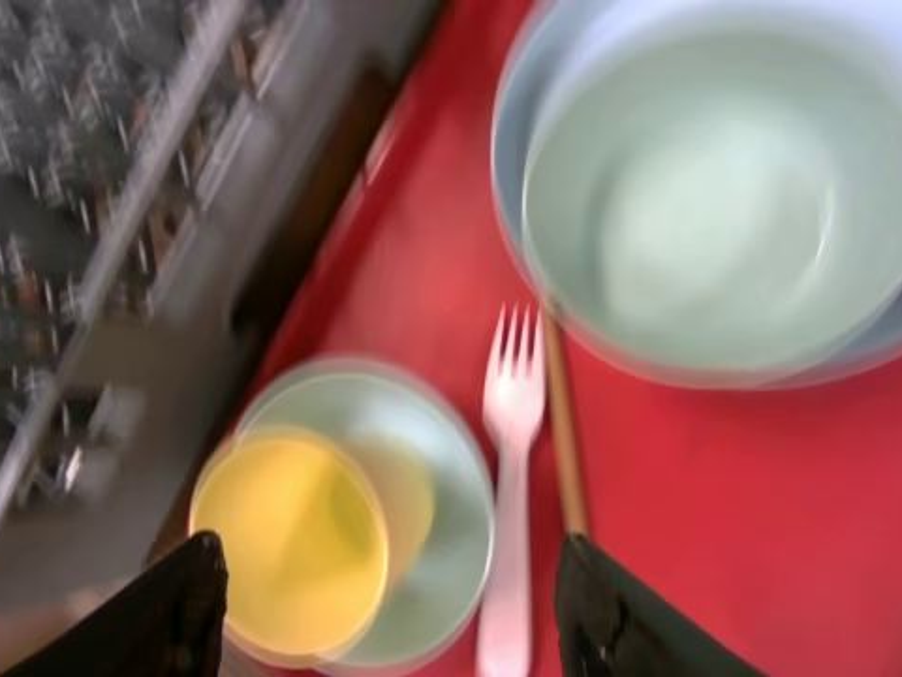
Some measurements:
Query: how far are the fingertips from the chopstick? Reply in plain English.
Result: About 17.5 cm from the chopstick.
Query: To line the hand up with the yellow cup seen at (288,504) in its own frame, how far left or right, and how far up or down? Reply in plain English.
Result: Move the gripper 3.5 cm to the left and 7.0 cm down.
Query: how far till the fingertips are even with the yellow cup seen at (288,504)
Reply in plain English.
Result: That'd be 9.7 cm.
